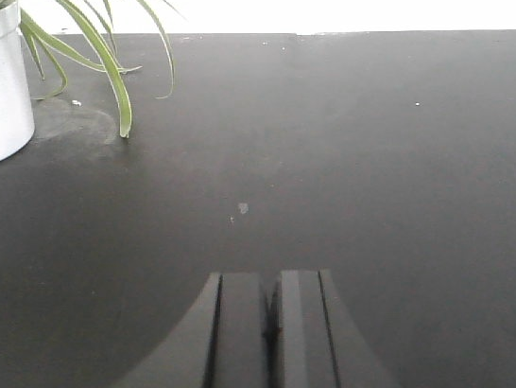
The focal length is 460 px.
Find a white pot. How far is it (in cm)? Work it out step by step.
Location: (6, 120)
Edges: (5, 8), (5, 157)
Span in the image = 157 - 8 = 149 px
True span: about 13.6 cm
Distance from the camera = focal length * true span / span in the image = 460 * 13.6 / 149 = 42.0 cm
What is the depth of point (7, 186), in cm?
40.8
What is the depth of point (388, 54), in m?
0.672
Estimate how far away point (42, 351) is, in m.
0.269
